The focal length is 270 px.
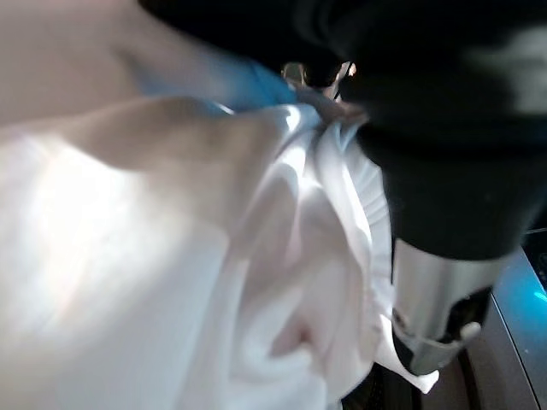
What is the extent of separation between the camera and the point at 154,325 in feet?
0.27

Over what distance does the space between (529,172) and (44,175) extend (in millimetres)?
139

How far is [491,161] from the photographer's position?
0.06 metres

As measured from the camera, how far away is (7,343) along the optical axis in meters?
0.07

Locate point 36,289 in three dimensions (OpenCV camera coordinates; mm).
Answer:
(-70, 20, 77)

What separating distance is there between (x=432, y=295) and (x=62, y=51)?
17.2 centimetres

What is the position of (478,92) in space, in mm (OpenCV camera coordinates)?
(40, -26, 54)

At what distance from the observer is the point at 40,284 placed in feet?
0.26

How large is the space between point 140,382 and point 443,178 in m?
0.10

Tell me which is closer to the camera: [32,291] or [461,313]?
[32,291]

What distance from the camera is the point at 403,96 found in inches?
2.35

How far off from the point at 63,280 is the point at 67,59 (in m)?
0.09

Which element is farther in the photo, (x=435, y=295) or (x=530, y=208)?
(x=435, y=295)

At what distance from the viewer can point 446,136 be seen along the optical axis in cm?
6.2

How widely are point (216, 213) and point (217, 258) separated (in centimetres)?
1.5

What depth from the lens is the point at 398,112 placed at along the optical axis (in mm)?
63

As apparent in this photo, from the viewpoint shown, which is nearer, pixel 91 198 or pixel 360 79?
pixel 360 79

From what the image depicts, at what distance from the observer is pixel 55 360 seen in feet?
0.24

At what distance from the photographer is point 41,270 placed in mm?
80

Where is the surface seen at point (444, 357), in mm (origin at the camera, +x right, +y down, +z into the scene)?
(77, 64, 125)
